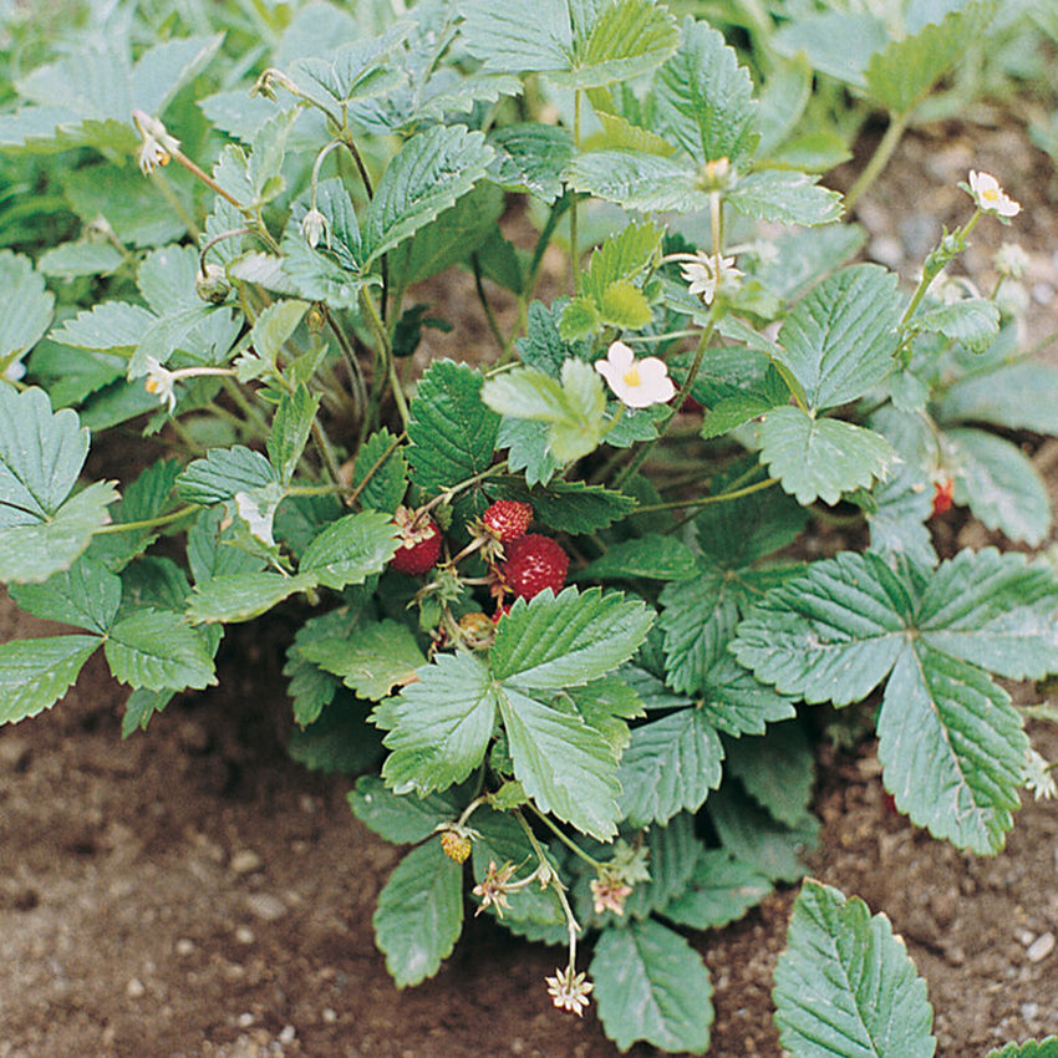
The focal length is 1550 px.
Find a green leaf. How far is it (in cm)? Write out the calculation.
Location: (952, 748)
Opposite edges: (917, 646), (987, 853)
Apparent size = sqrt((987 - 917)**2 + (853 - 646)**2) = 219 px
Physical size ~ 4.5 cm
Distance from the camera = focal length * physical size / apparent size = 1550 * 4.5 / 219 = 31.8 cm
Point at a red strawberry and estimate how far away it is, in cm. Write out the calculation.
Location: (534, 565)
Opposite edges: (500, 576), (568, 555)
Apparent size = sqrt((568 - 500)**2 + (576 - 555)**2) = 71 px
Physical size ~ 1.5 cm
Distance from the camera = focal length * physical size / apparent size = 1550 * 1.5 / 71 = 32.7 cm
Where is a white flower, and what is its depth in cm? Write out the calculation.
Location: (635, 377)
Opposite edges: (596, 360), (671, 398)
Apparent size = sqrt((671 - 596)**2 + (398 - 360)**2) = 84 px
Physical size ~ 1.6 cm
Distance from the camera = focal length * physical size / apparent size = 1550 * 1.6 / 84 = 29.5 cm
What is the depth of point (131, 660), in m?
0.308
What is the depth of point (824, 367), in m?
0.317
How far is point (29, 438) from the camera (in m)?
0.312
